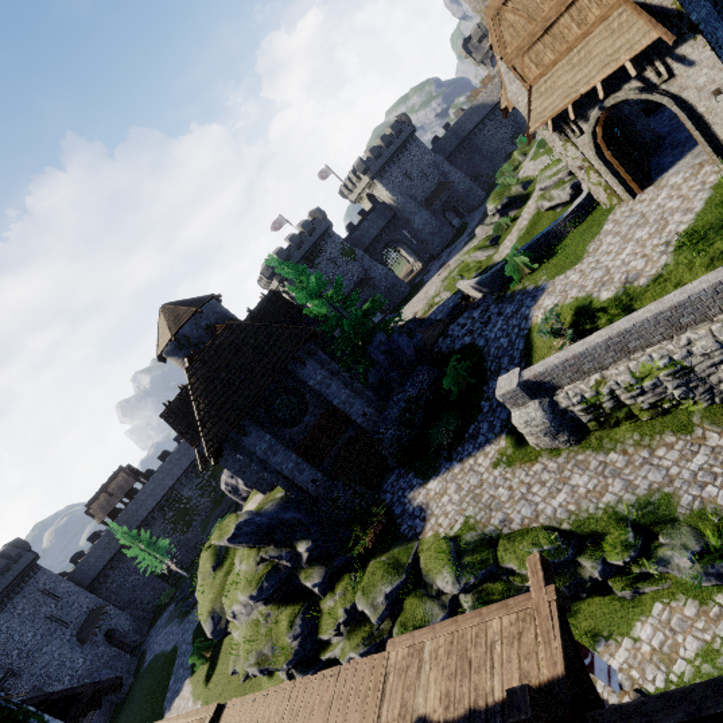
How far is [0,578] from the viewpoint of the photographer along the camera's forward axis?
143ft

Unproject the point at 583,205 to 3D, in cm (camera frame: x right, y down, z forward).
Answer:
(1033, -727, 1909)

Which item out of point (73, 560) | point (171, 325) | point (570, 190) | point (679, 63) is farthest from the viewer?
point (73, 560)

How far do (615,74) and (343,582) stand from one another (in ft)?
68.6

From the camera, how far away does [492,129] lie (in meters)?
62.4

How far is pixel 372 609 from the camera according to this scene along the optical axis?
16.2m

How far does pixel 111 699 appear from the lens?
1652 inches

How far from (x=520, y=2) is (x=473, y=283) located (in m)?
12.7

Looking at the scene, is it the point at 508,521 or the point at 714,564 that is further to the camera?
the point at 508,521

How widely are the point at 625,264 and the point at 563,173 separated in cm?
1457

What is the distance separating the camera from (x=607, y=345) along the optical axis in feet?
41.6

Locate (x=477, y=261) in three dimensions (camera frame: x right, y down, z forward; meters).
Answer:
(9.44, -8.14, 34.13)

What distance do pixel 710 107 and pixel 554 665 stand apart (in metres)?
15.7

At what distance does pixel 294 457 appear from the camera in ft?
66.0

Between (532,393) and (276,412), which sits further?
(276,412)

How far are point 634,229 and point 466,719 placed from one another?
15.6 m

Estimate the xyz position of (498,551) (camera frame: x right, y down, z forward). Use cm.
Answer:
(445, 608, 1395)

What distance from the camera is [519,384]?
14649mm

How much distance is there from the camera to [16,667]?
4076 centimetres

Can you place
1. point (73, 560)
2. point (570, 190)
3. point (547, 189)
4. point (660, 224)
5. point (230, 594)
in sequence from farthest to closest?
point (73, 560) → point (547, 189) → point (570, 190) → point (230, 594) → point (660, 224)

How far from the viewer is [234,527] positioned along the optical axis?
19.5 meters

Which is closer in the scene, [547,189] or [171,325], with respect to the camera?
[547,189]

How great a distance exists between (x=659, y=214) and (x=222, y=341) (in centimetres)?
1856
